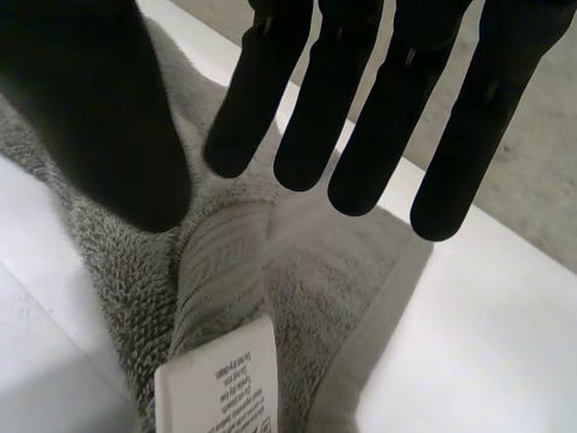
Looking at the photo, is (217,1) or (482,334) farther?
(217,1)

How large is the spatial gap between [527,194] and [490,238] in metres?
0.114

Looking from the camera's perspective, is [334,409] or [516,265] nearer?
[334,409]

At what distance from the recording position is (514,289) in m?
0.396

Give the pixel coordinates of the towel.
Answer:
(231,261)

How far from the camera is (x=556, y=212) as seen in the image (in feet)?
1.843

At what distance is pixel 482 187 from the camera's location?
0.599 metres

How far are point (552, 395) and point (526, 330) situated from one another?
6.8cm

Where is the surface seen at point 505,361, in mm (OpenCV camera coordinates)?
(131, 87, 279)

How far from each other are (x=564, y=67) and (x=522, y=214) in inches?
6.86

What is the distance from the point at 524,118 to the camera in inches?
22.09

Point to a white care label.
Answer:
(220,416)

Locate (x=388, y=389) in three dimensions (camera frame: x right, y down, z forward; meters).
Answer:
(0.046, 0.079, 0.212)

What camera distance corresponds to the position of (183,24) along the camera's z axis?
28.03 inches

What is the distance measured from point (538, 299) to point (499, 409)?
0.663 ft

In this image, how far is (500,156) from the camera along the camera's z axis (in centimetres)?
58.2

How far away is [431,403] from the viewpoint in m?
0.217

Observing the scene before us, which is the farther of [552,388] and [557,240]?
[557,240]

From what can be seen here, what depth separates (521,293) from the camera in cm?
39.8
